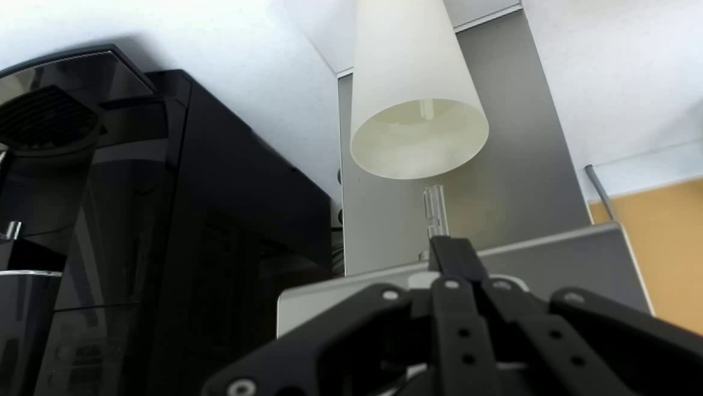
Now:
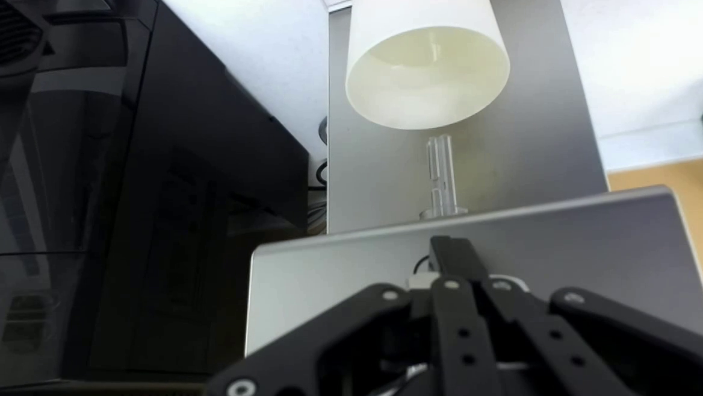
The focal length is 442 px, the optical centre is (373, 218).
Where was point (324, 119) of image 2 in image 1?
[339, 170]
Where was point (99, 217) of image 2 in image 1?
[148, 271]
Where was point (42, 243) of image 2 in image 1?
[100, 297]
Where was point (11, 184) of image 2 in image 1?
[76, 248]
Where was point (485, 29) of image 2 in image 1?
[465, 98]
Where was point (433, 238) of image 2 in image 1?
on the gripper
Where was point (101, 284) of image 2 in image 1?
[152, 330]
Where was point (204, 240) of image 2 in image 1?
[238, 286]
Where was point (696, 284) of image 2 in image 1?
[642, 305]
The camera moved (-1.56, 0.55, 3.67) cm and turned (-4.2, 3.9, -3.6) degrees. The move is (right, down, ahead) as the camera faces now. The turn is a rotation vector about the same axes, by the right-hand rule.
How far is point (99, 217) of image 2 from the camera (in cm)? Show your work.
In image 1: (148, 271)
Lens distortion: small
With the camera's turn undone = (148, 271) rotated by (4.2, -3.9, 3.6) degrees = (108, 224)
Shift in x = 108 - 99 = 9 px, too small to triangulate
Depth by eye: about 29.2 cm
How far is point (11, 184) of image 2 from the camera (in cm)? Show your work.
In image 1: (76, 248)
Lens distortion: small
With the camera's turn undone = (76, 248) rotated by (4.2, -3.9, 3.6) degrees = (30, 196)
Shift in x = 30 - 11 = 19 px
Pixels from centre = 30 - 373 = -343 px
Depth = (focal length * move right - pixels from centre * move ahead) / shift = (442 * (-1.56) - (-343) * 3.67) / 19 = (-689.52 - (-1258.81)) / 19 = 569.29 / 19 = 30.0 cm
